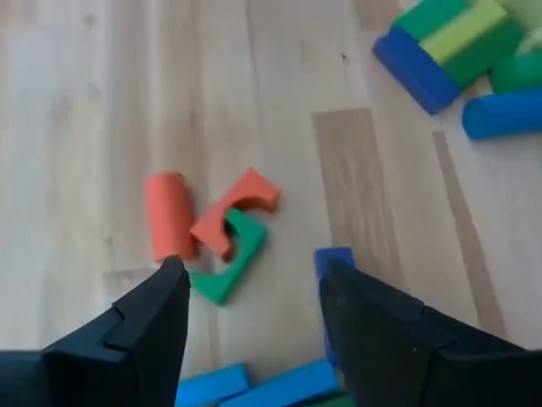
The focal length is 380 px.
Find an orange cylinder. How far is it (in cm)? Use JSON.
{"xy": [167, 195], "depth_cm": 26.3}
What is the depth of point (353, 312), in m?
0.084
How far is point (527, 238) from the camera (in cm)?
26.5
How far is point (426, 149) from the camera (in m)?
0.288
